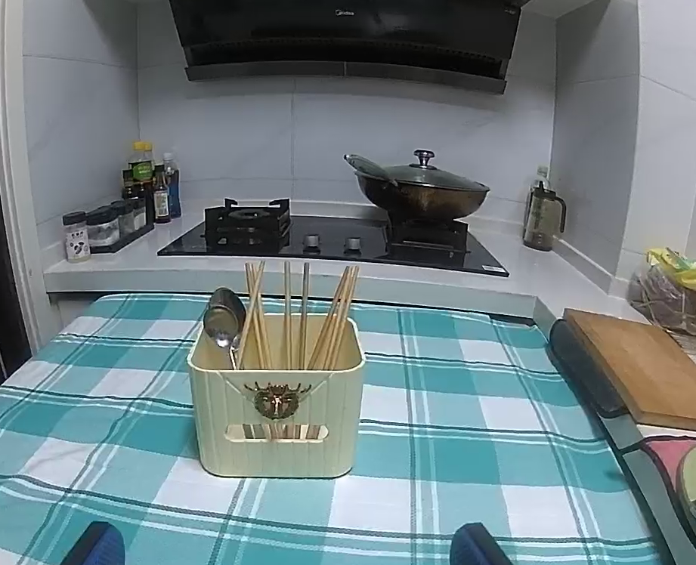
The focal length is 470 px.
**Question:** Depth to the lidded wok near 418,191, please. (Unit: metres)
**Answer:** 1.007 metres

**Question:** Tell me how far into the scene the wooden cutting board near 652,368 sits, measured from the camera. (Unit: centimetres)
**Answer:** 56.6 centimetres

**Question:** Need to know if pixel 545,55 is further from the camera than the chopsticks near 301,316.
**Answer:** Yes

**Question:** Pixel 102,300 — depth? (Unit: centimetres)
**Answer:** 86.4 centimetres

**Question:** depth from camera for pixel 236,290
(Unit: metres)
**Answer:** 0.884 metres

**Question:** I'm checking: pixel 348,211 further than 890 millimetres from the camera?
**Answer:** Yes

